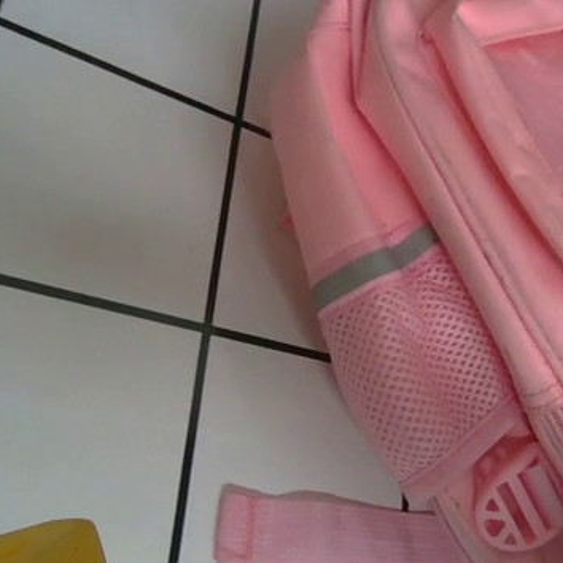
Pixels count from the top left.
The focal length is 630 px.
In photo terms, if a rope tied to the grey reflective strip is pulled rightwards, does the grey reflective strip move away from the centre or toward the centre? away from the centre
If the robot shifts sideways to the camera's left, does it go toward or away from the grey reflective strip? away from
